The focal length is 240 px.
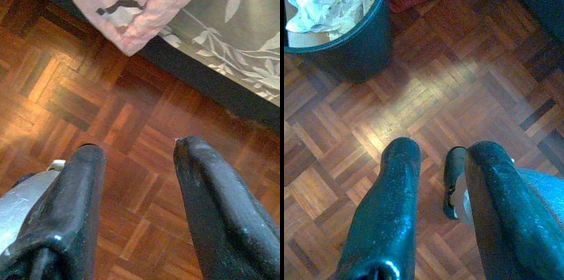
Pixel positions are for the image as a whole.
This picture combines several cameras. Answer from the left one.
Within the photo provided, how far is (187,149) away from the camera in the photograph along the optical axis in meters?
0.084

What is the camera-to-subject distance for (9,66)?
602 millimetres

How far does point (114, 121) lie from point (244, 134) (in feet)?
1.309

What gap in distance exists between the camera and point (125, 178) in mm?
679

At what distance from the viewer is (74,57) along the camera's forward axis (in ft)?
2.045

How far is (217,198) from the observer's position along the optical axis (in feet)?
0.203

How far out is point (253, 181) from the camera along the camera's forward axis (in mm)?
740

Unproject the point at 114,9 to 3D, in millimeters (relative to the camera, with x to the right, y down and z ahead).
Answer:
(-45, -224, 390)

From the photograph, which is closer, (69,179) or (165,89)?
(69,179)

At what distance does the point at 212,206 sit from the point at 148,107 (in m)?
0.616

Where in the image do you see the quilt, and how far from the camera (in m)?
[129,24], 0.408 m

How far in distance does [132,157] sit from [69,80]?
0.278 m

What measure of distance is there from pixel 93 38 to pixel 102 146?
11.78 inches

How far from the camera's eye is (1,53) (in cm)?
59.7

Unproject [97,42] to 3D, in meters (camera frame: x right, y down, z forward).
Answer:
(-0.118, -0.267, 0.630)

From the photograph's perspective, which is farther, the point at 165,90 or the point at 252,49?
the point at 165,90

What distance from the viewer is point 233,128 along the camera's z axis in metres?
0.712

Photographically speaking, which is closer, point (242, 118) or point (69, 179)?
point (69, 179)
